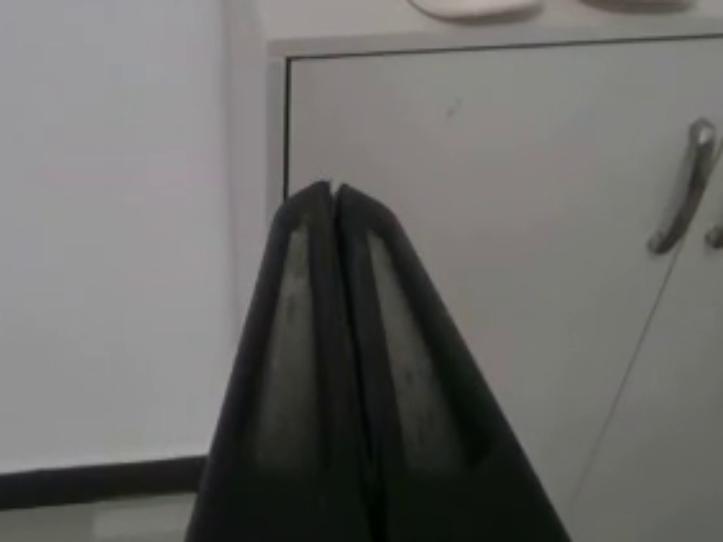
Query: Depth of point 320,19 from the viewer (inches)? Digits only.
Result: 14.5
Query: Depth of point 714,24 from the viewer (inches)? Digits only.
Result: 16.2
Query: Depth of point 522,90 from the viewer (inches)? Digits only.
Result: 16.1
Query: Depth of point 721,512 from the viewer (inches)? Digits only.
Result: 29.2
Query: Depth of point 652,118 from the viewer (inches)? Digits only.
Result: 17.4
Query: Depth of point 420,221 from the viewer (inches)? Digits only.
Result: 17.5
